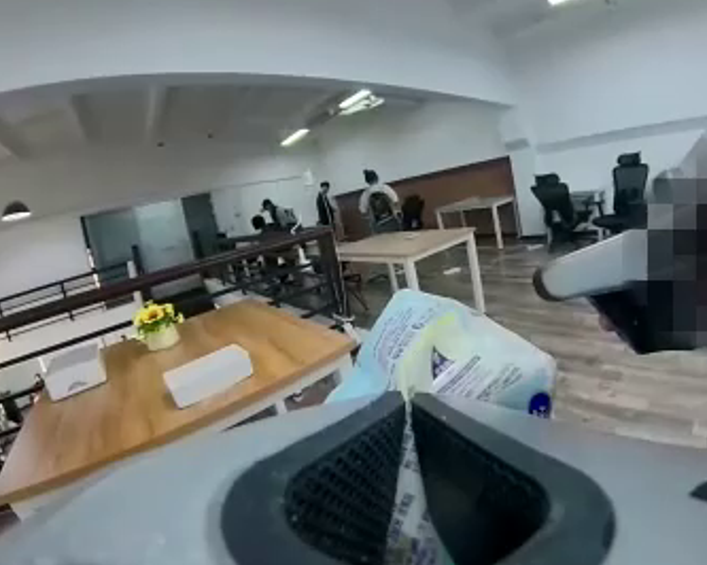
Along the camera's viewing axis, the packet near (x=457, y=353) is 12 cm out.
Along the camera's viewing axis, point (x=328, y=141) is 575 cm out.
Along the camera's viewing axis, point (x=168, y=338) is 119 cm out.
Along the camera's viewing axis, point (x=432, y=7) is 274 cm out.
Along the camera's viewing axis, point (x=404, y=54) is 259 cm out.
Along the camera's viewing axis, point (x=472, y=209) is 435 cm out.
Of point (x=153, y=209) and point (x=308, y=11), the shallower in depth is point (x=308, y=11).
